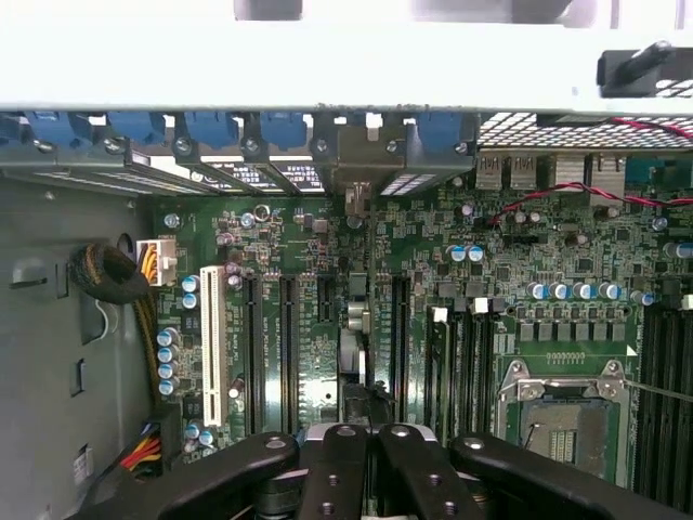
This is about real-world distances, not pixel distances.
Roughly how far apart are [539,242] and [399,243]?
77 mm

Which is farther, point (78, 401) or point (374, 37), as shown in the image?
point (78, 401)

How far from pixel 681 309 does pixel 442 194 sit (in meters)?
0.143

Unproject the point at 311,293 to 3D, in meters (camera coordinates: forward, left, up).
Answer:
(0.237, 0.019, -0.016)

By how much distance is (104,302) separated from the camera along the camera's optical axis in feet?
0.639

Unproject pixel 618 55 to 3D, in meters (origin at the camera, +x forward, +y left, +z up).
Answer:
(0.083, -0.054, 0.041)

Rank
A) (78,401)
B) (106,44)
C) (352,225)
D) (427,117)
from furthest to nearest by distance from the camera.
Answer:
(352,225) > (78,401) > (427,117) > (106,44)

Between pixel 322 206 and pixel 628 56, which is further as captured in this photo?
pixel 322 206

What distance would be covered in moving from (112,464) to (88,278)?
9.1 centimetres

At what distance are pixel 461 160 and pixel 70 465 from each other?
0.194 meters

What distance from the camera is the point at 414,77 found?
0.083m

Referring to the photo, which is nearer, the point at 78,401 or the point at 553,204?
the point at 78,401

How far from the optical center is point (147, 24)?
8.1 cm

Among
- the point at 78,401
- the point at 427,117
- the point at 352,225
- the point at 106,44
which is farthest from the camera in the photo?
the point at 352,225

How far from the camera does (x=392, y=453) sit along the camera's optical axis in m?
0.098

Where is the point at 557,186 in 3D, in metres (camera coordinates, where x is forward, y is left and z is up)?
(0.185, -0.092, 0.034)

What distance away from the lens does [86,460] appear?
0.608ft

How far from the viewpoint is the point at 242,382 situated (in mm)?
239

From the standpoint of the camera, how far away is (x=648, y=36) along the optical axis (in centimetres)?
8.4

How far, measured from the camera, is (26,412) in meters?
0.151

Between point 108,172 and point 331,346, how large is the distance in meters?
0.146

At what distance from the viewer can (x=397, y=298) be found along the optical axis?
9.28 inches

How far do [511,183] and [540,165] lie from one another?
1.8 centimetres
